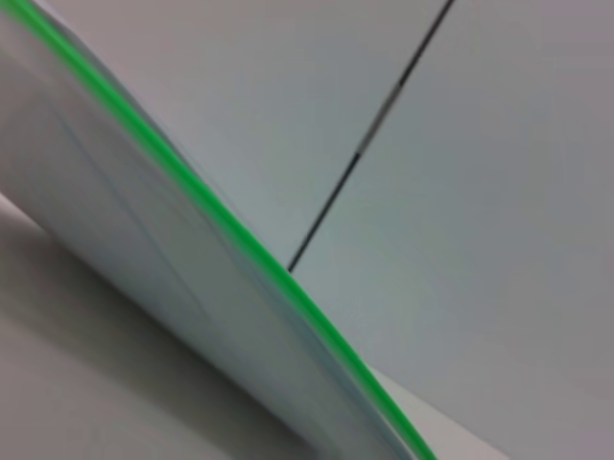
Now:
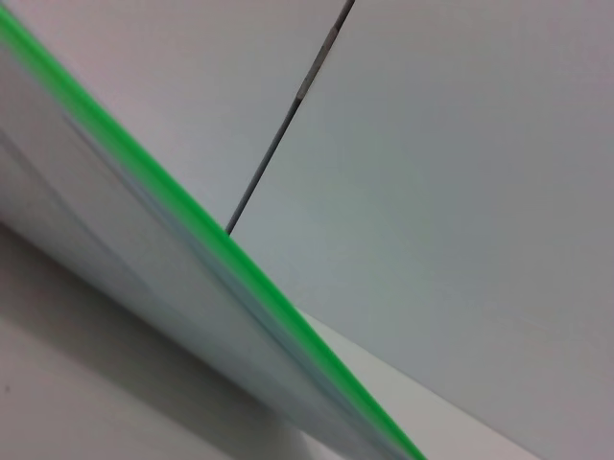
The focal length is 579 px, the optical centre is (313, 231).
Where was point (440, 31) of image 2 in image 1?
[499, 91]
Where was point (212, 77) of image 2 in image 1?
[275, 131]
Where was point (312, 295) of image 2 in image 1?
[365, 343]
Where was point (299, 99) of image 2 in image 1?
[358, 153]
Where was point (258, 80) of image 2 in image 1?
[319, 135]
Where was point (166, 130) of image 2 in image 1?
[229, 180]
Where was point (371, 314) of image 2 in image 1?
[425, 364]
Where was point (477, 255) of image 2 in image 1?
[533, 309]
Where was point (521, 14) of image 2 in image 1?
[579, 77]
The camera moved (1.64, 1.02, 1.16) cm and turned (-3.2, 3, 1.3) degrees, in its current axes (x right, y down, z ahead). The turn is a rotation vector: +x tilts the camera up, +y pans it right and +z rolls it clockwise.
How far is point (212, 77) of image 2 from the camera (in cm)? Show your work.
In image 1: (275, 131)
Lens distortion: small
With the camera's turn undone = (275, 131) rotated by (3.2, -3, -1.3) degrees = (241, 98)
Parallax in x = 241 - 212 = 29 px
Pixels from centre = 241 - 313 = -72 px
Depth = (focal length · move right - pixels from centre · move ahead) / parallax = (579 · 1.64 - (-72) · 1.16) / 29 = (949.56 - (-83.52)) / 29 = 1033.08 / 29 = 35.6 cm
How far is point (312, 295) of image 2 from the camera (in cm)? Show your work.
In image 1: (365, 343)
Lens distortion: small
With the camera's turn undone = (365, 343) rotated by (3.2, -3, -1.3) degrees = (336, 309)
Parallax in x = 336 - 312 = 24 px
Pixels from centre = 336 - 313 = 23 px
Depth = (focal length · move right - pixels from centre · move ahead) / parallax = (579 · 1.64 - 23 · 1.16) / 24 = (949.56 - 26.68) / 24 = 922.88 / 24 = 38.5 cm
